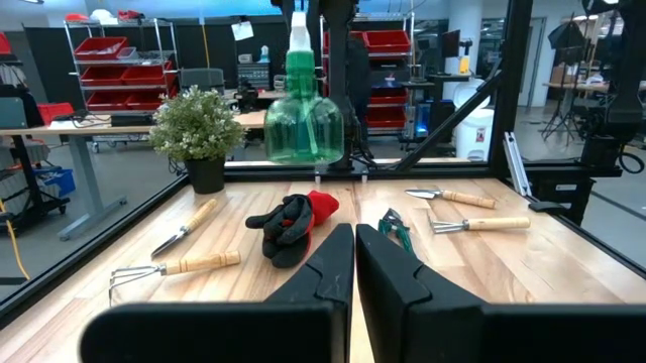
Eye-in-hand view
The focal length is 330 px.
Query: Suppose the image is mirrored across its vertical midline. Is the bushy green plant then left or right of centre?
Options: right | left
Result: right
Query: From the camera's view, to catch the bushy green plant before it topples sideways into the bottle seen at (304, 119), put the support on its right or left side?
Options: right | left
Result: right
